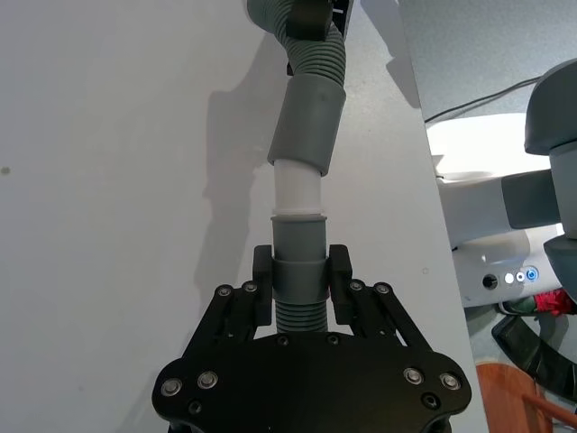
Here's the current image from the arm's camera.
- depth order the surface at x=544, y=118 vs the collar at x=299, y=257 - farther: the surface at x=544, y=118
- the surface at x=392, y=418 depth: 95 millimetres
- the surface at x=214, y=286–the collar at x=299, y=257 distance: 107 millimetres
